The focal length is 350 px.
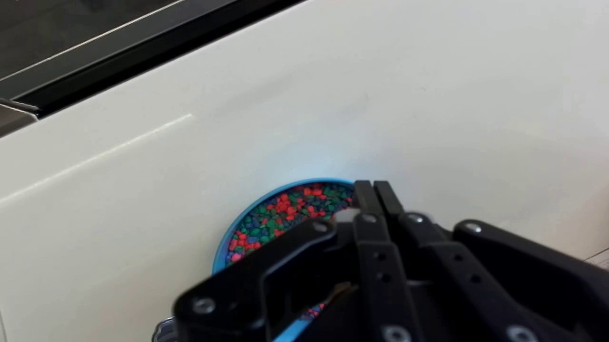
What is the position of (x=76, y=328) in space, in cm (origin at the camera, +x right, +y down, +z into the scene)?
(-22.5, 15.4, 34.3)

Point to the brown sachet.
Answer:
[340, 289]

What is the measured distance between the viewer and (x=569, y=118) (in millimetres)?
404

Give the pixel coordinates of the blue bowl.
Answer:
[221,254]

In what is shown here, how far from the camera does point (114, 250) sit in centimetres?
32.4

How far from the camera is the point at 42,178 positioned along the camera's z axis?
11.35 inches

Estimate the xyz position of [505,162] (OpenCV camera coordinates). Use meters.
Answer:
(0.229, -0.011, 0.403)

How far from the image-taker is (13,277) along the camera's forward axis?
0.310 metres

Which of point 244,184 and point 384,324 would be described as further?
point 244,184

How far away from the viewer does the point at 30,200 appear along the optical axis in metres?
0.292

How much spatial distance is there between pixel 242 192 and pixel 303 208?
66 mm

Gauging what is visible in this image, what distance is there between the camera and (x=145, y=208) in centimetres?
31.8

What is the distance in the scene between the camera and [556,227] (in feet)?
1.527

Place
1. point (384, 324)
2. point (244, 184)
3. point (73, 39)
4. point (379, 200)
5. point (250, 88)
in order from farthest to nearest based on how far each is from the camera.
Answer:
1. point (73, 39)
2. point (244, 184)
3. point (250, 88)
4. point (379, 200)
5. point (384, 324)

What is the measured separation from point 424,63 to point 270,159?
175 mm

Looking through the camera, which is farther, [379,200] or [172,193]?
[172,193]

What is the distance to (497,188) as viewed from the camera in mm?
414

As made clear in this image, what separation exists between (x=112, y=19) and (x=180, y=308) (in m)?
1.256

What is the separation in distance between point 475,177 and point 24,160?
0.436 m
